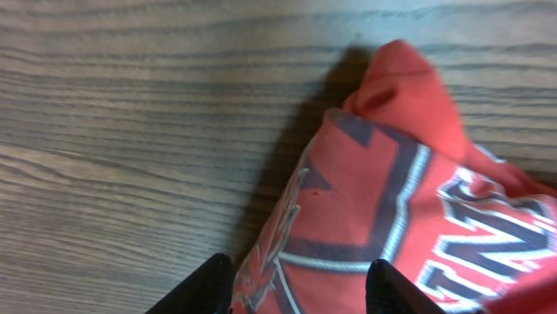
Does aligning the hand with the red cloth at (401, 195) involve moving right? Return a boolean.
true
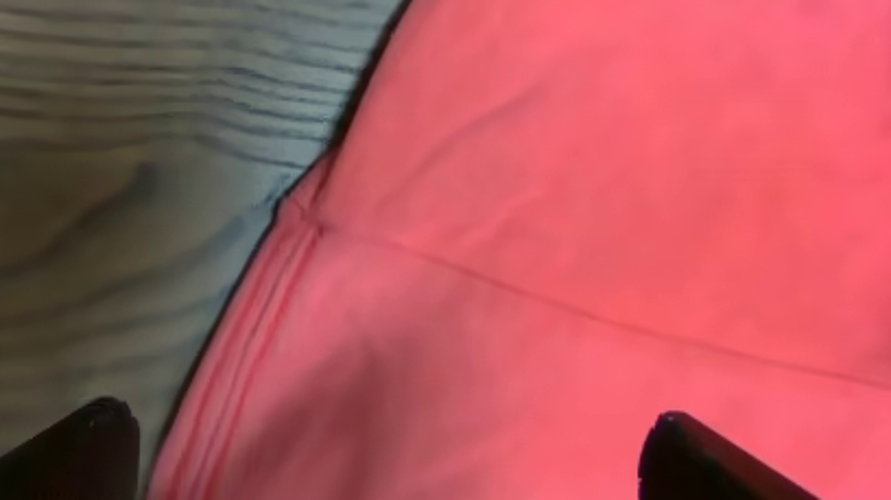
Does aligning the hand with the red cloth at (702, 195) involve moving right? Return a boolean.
true
